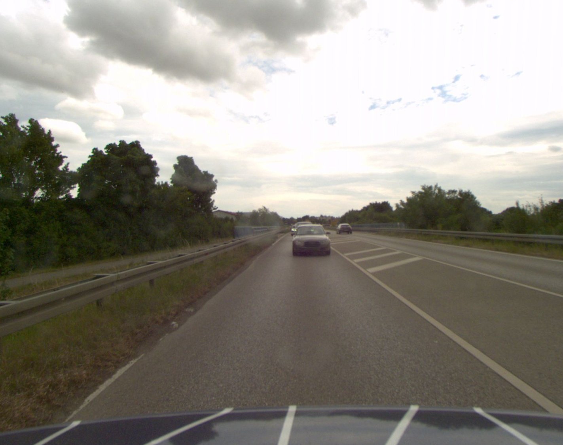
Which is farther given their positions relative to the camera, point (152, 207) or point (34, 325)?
point (152, 207)

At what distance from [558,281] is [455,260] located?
16.3 feet

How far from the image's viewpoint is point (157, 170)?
2331 centimetres

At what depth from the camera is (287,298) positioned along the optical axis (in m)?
7.89

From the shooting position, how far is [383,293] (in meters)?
8.02

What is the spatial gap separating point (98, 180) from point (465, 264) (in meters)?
19.8

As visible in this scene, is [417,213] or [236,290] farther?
[417,213]

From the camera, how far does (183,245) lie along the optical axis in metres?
26.8

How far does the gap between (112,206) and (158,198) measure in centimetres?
306

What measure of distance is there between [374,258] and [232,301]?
912 centimetres

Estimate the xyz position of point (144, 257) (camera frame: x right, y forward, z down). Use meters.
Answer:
(-8.02, 21.40, 2.07)

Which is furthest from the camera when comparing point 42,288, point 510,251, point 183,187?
point 183,187

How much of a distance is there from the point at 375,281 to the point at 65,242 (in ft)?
54.3

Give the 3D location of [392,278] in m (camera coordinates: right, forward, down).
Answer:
(3.13, 9.99, 1.57)

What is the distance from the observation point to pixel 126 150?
23350 mm

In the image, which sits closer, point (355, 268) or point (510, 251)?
point (355, 268)

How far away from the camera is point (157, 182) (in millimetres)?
28082

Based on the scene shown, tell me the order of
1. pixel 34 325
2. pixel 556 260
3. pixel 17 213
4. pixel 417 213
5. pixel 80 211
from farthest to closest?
pixel 417 213, pixel 80 211, pixel 17 213, pixel 556 260, pixel 34 325

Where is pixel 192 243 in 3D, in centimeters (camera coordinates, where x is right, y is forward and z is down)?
(-677, 2777, 164)

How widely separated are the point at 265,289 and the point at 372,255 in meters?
8.80

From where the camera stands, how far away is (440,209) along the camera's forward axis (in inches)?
1378

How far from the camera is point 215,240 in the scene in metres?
31.2

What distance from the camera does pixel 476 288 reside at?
26.3 ft
